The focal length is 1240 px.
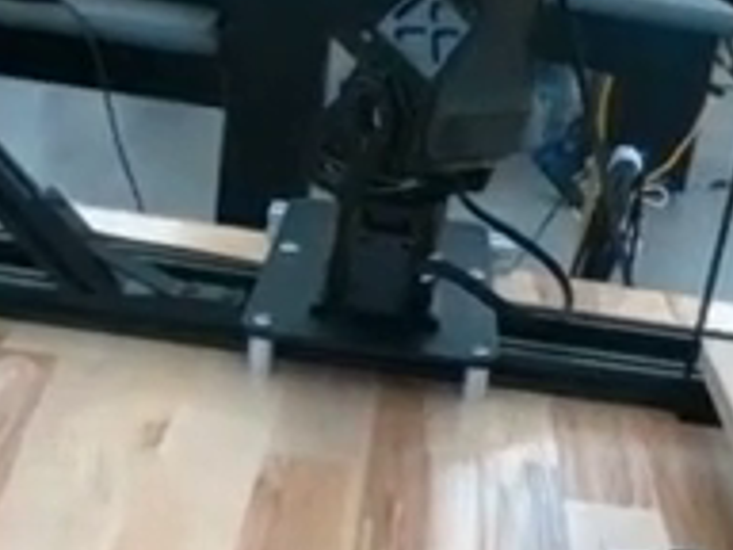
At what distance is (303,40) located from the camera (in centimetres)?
105.0

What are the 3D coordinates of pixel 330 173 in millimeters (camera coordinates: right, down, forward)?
(-16, -49, 627)

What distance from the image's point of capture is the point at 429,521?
50.9cm

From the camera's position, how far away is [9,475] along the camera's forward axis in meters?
0.508

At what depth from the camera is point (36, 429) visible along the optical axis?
54.7 cm

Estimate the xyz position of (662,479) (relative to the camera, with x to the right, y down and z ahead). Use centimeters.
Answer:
(13.9, 9.5, 56.3)

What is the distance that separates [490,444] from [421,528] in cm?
8.8

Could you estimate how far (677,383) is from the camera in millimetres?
631

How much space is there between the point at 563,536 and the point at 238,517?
0.134 meters

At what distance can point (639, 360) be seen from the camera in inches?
25.53

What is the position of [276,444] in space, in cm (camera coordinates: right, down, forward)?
(-3.9, 7.6, 55.6)

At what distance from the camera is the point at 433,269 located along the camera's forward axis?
2.103ft

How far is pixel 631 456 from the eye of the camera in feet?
1.921

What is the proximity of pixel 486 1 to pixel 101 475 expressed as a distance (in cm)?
26.1

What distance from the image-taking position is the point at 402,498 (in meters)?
0.524
